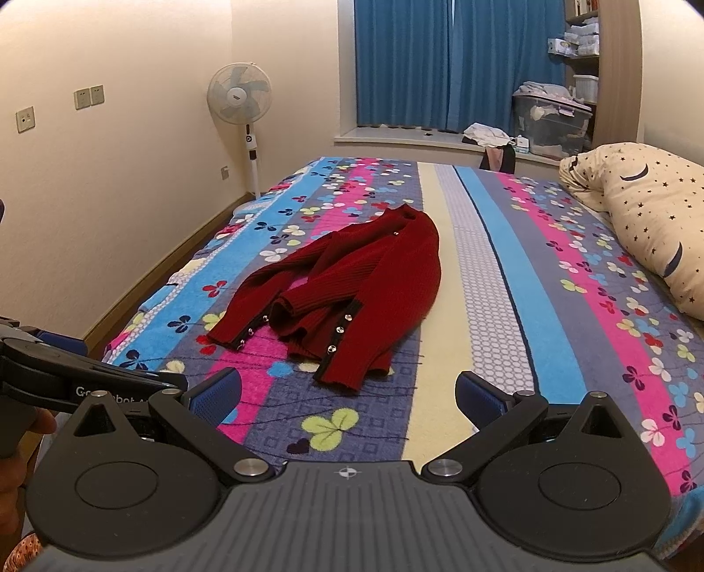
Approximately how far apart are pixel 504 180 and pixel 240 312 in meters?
1.463

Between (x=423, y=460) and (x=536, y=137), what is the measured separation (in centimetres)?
238.5

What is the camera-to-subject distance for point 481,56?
2022 mm

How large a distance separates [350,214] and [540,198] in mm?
946

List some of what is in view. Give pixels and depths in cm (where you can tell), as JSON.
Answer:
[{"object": "cream star-print pillow", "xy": [651, 225]}, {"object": "standing fan", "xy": [247, 119], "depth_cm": 187.4}, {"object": "small dark red knit cardigan", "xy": [352, 299], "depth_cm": 61.6}, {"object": "striped floral blanket", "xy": [511, 317], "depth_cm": 60.6}]

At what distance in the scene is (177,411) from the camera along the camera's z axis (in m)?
0.074

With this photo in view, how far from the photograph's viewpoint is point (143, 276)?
150.4 cm

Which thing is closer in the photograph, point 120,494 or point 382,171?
point 120,494

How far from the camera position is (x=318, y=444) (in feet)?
1.324

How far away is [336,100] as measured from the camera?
1964mm

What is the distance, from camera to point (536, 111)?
176.5 centimetres

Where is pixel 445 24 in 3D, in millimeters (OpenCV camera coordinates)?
(803, -2214, 1939)

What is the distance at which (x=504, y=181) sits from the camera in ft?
4.788

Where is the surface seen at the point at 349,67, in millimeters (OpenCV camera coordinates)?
(12, -1755, 2113)

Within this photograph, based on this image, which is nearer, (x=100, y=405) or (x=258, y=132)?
(x=100, y=405)

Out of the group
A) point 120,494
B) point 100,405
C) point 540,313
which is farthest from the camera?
point 540,313

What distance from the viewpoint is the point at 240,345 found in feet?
1.766

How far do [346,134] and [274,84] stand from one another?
667mm
